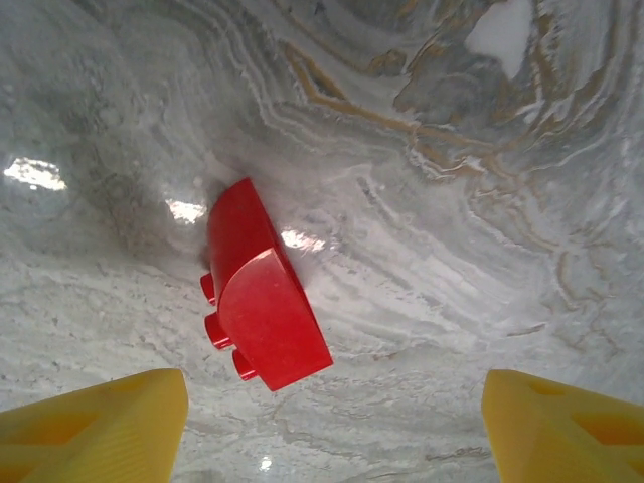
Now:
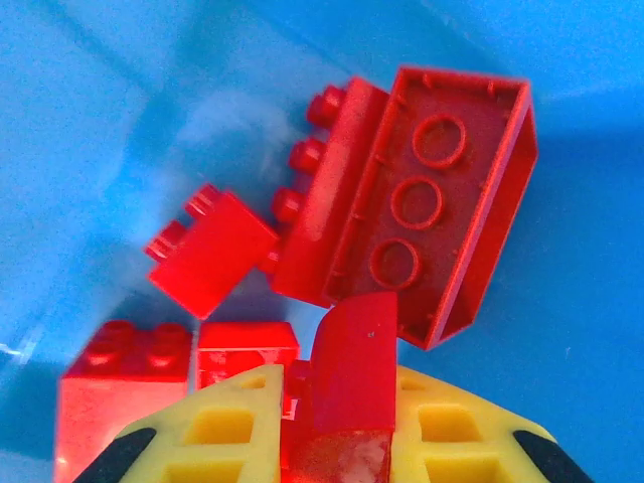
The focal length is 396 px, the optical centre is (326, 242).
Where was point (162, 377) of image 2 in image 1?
moved
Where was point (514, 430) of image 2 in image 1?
on the gripper
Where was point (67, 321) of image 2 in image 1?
out of view
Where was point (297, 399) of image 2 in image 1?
on the gripper
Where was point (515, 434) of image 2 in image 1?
on the gripper
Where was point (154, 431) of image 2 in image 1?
on the gripper
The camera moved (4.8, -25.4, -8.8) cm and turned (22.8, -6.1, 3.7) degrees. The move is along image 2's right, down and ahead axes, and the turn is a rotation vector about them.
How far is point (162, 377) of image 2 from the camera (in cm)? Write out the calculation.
Same point in image 1: it moved, so can't triangulate
Depth ≈ 10.9 cm
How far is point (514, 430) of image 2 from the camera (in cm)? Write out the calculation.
Same point in image 1: it moves with the camera, so can't triangulate
Depth ≈ 6.2 cm
